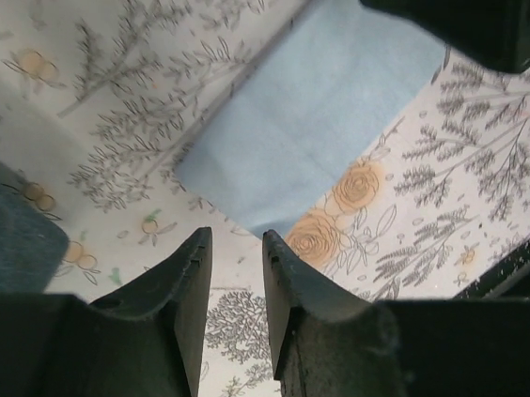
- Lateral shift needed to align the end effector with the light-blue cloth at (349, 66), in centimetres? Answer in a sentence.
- To be in line with the light-blue cloth at (349, 66), the fingertips should slide 5.5 centimetres right.
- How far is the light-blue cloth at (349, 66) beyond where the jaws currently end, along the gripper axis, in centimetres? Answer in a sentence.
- Looking down the gripper's axis, the fingertips are behind the light-blue cloth at (349, 66) by 8.3 centimetres.
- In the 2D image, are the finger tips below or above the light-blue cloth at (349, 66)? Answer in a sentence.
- The finger tips appear below the light-blue cloth at (349, 66) in the 2D image.
